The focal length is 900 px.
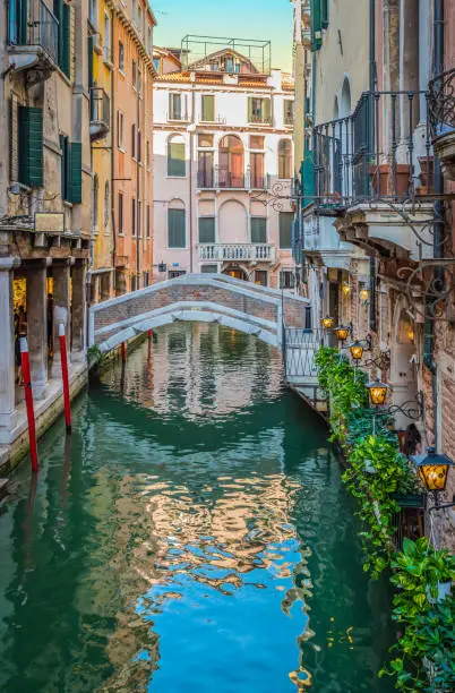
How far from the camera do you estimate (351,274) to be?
1373 centimetres

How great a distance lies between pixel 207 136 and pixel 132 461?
1060 inches

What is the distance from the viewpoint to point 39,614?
746 cm

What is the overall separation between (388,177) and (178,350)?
64.4ft

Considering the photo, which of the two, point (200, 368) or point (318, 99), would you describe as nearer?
point (318, 99)

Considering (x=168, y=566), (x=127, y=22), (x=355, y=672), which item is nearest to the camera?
(x=355, y=672)

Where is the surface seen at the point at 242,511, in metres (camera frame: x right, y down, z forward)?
(0.18, 1.91, 10.48)

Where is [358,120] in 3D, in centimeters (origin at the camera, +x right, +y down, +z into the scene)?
(112, -193, 773)

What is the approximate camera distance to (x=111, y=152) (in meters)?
23.7

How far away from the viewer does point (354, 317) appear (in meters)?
13.9

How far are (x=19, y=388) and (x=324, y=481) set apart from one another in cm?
596

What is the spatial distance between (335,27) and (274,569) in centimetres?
855

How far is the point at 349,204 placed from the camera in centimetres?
764

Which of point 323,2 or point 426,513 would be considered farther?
point 323,2

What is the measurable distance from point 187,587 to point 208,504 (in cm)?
276

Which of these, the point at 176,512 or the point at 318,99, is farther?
the point at 318,99

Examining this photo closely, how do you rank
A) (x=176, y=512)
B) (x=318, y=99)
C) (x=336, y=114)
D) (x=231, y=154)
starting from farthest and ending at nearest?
(x=231, y=154) → (x=318, y=99) → (x=336, y=114) → (x=176, y=512)

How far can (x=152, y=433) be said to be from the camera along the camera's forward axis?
14977mm

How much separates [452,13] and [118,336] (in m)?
14.6

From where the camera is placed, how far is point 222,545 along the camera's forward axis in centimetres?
923

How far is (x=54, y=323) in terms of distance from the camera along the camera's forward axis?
715 inches

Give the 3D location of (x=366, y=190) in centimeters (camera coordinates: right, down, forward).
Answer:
(109, -123, 711)

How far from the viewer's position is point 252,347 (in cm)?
2672
